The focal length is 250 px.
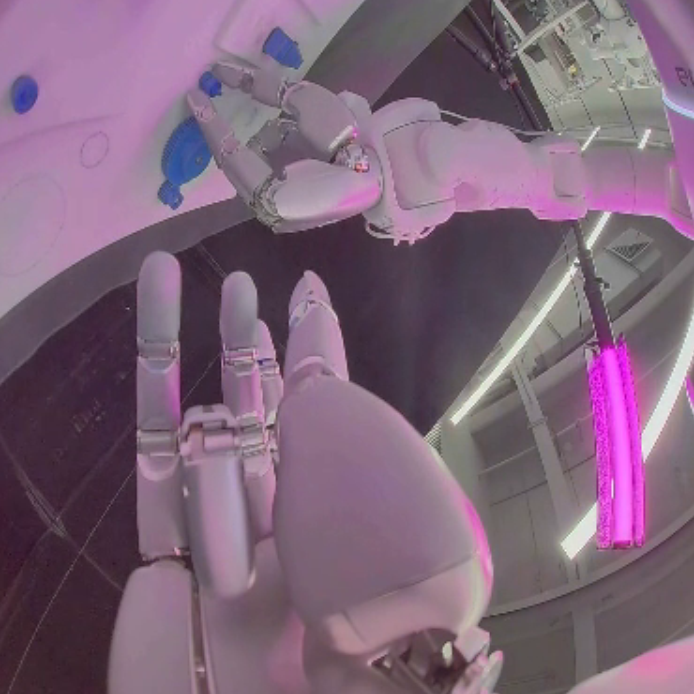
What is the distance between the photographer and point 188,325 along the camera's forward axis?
74.6cm

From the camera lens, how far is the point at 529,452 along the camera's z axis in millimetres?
2202

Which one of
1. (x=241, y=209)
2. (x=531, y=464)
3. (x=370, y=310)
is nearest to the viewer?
(x=241, y=209)

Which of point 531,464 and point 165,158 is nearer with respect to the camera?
point 165,158

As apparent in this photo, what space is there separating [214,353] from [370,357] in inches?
25.98

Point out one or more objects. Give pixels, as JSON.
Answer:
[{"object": "board", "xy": [0, 248]}]

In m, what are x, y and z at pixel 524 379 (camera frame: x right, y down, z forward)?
(1.806, 0.226, 2.224)

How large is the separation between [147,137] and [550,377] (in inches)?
128.94

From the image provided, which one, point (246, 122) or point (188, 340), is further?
point (188, 340)

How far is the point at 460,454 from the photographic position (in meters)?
2.169

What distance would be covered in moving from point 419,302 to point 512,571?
6.784 feet

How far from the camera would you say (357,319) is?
1086 millimetres

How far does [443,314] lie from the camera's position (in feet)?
3.640

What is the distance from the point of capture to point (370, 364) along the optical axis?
1.161m

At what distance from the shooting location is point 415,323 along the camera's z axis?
3.693ft

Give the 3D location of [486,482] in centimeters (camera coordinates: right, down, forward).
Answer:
(151.4, 112.2, 231.9)

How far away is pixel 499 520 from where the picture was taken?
196.7cm

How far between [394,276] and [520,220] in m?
0.637
